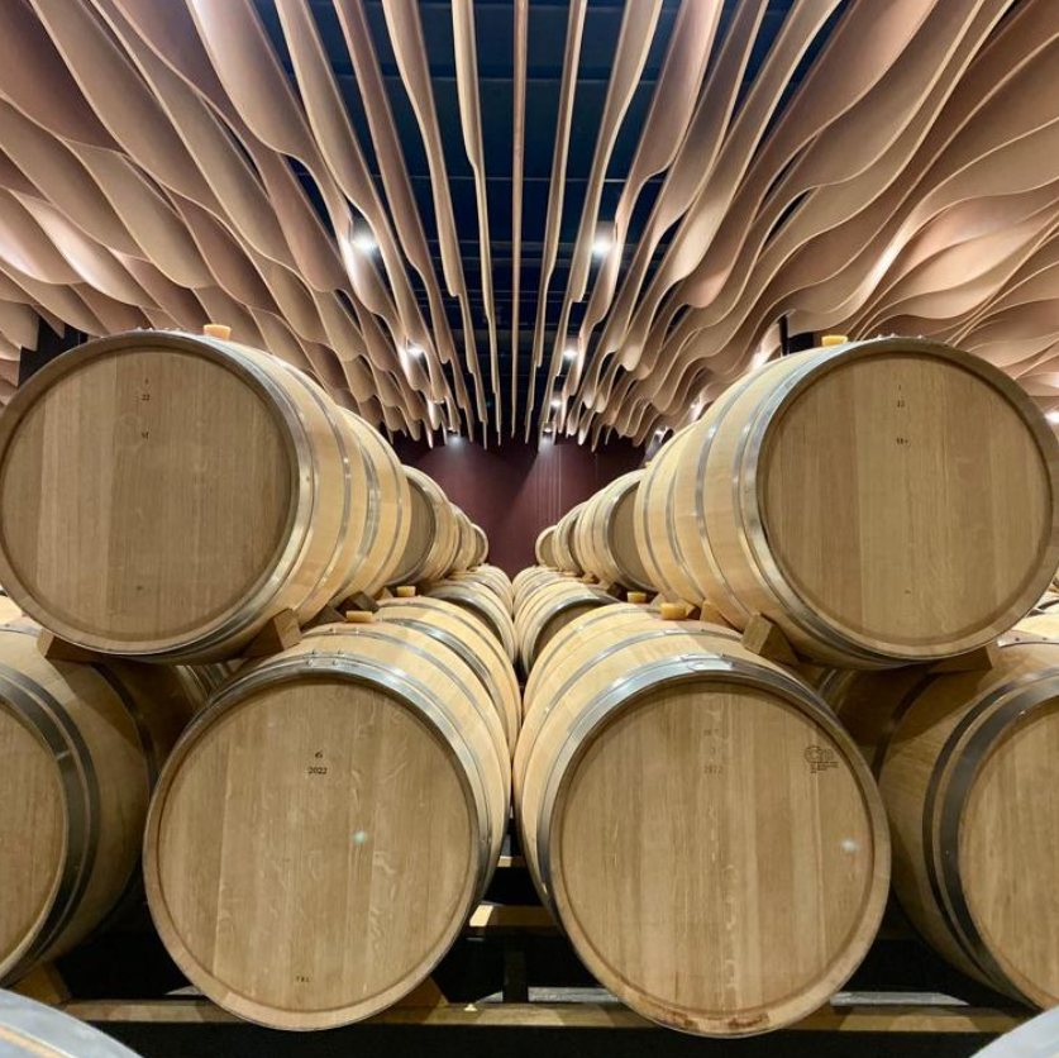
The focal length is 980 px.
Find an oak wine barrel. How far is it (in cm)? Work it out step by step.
Pixel: (696, 823)
Edges: (578, 622), (810, 1009)
Size in the image = sqrt((810 - 578)^2 + (1009 - 622)^2) = 451 px
Real size ≈ 73.3 cm
Distance from the camera = focal length * real size / size in the image = 980 * 73.3 / 451 = 159.3 cm
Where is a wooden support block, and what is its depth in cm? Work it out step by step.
Pixel: (971, 661)
Edges: (930, 670), (998, 654)
Size in the image = sqrt((998 - 930)^2 + (670 - 654)^2) = 70 px
Real size ≈ 12.5 cm
Distance from the camera = focal length * real size / size in the image = 980 * 12.5 / 70 = 175.0 cm
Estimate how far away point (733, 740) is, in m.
1.61
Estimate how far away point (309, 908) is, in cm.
156.9
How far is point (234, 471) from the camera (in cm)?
170.3
